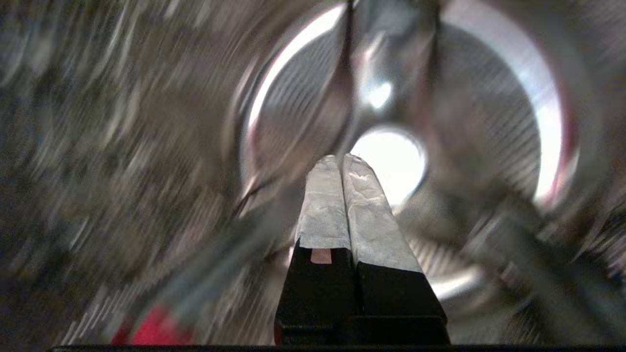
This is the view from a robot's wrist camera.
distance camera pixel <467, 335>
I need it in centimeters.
45.8 centimeters
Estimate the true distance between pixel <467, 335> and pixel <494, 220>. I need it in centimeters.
18.0 centimeters
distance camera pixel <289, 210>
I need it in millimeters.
551 millimeters
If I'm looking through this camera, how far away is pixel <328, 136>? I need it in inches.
20.6 inches
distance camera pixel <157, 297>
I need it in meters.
0.375 meters
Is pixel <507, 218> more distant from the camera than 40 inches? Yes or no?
No
